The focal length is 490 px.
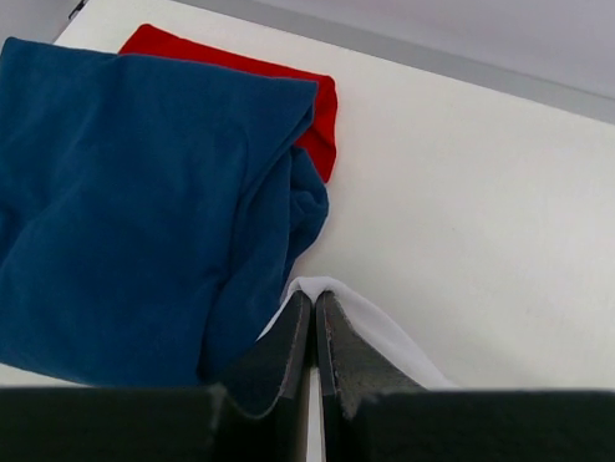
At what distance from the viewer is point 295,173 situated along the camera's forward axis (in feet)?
0.86

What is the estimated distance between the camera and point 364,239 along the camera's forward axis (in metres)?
0.29

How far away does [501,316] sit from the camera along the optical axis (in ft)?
0.86

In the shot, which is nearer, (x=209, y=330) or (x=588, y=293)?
(x=209, y=330)

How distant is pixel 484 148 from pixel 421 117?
0.05 m

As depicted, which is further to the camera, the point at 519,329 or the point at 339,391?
the point at 519,329

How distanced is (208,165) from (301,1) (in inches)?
7.61

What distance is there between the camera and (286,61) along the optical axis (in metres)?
0.36

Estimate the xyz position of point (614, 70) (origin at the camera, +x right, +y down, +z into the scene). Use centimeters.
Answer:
(18.8, -9.9, 29.5)

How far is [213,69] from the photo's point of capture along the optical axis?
271 mm

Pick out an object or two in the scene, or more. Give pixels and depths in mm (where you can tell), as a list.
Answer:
- dark blue t-shirt (105,201): 237 mm
- red t-shirt (244,66)

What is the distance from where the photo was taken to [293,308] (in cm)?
12.6

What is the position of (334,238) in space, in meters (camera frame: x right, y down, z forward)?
(0.016, 0.005, 0.294)

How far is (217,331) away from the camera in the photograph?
8.41 inches

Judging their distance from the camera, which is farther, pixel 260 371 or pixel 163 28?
pixel 163 28

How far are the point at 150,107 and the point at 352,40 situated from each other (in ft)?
0.57

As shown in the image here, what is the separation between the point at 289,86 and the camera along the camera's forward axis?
27.6 cm
